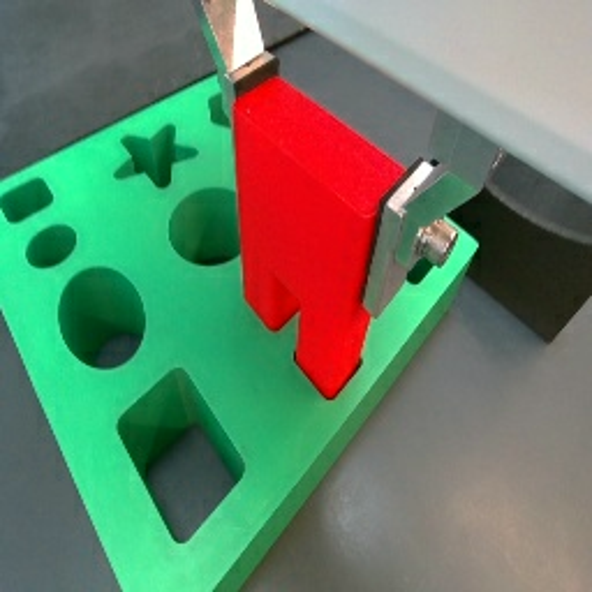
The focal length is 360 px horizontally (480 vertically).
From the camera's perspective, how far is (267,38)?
43.1cm

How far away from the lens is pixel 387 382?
0.674 feet

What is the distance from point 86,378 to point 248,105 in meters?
0.118

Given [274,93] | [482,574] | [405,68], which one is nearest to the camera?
[405,68]

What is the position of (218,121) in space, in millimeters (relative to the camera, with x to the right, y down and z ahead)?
(-62, -117, 318)

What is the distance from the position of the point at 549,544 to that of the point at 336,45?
432 mm

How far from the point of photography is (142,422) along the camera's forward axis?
0.172 meters

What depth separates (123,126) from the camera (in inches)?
10.38

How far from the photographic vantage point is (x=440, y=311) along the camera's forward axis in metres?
0.231

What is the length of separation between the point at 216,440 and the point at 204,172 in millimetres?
132

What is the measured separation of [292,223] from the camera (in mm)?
133

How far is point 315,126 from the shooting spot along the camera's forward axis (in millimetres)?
127

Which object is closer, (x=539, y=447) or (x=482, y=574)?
(x=482, y=574)

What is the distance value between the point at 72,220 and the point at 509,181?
0.331 metres

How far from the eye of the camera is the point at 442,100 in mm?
69

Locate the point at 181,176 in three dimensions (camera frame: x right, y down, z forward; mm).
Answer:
(-71, -60, 238)

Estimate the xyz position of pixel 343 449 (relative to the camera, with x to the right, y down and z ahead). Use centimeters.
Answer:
(3.0, 6.3, 19.9)

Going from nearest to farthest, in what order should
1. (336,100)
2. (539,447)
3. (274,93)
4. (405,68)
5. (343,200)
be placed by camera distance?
(405,68), (343,200), (274,93), (539,447), (336,100)

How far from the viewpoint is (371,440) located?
0.210 m

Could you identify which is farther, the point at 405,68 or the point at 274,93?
the point at 274,93

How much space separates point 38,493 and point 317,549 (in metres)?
0.148

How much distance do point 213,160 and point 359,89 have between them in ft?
0.746

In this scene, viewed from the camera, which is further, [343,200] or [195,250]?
[195,250]
